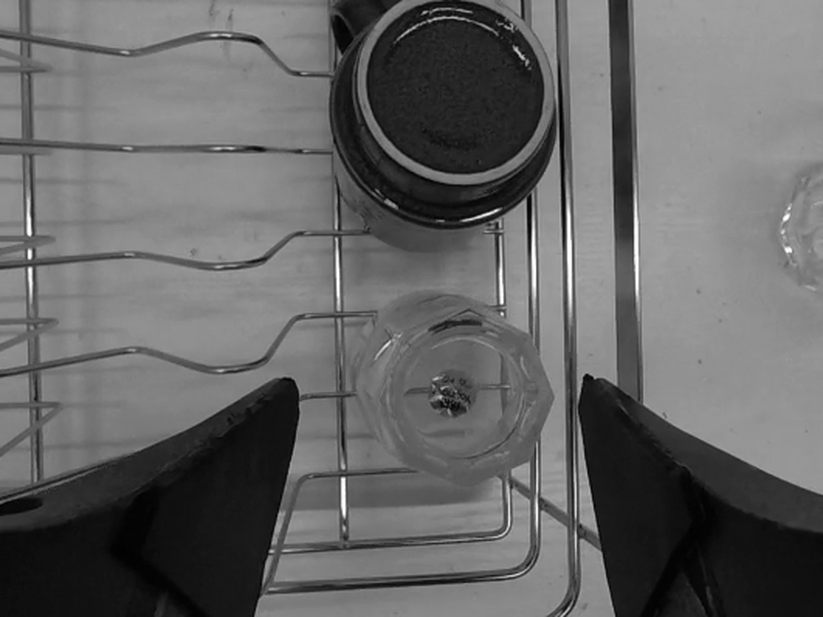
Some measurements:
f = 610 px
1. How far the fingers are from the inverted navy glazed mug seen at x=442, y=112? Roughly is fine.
8 centimeters in a straight line.
